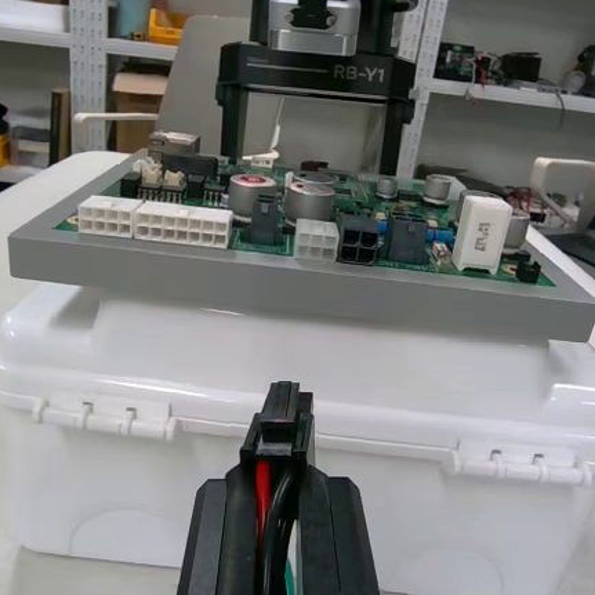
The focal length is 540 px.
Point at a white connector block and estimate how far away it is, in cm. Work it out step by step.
Location: (309, 239)
Opposite edges: (294, 237), (338, 242)
Size in the image = √((338 − 294)² + (242 − 237)²) = 44 px
Actual size ≈ 1.5 cm
Depth = focal length × actual size / size in the image = 540 × 1.5 / 44 = 18.4 cm
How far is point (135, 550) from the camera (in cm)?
22.5
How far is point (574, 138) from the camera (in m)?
2.708
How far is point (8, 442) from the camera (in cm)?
21.4
